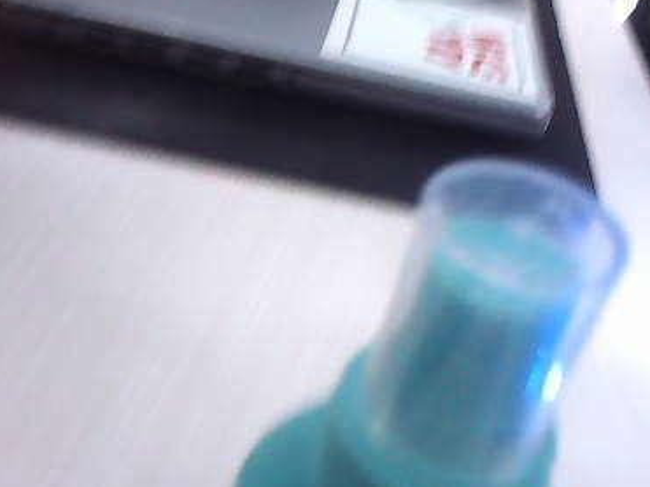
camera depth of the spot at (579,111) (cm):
36.5
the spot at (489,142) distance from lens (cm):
32.4
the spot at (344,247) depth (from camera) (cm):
25.7
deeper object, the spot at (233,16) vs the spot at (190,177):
spot at (233,16)
